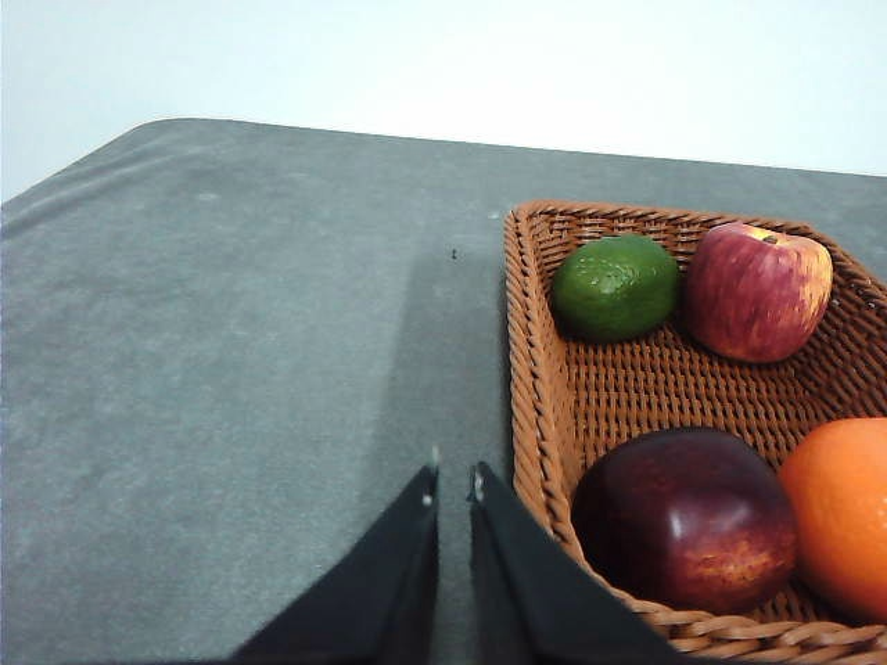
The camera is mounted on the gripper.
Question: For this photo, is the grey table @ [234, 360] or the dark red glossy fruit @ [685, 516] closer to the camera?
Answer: The dark red glossy fruit

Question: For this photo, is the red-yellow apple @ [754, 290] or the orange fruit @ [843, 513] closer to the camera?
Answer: The orange fruit

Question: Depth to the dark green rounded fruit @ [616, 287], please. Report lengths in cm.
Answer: 33.0 centimeters

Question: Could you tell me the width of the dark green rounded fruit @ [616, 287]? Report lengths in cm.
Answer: 6.8 centimeters

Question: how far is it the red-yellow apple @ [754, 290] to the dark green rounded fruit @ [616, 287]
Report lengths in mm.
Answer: 68 millimeters

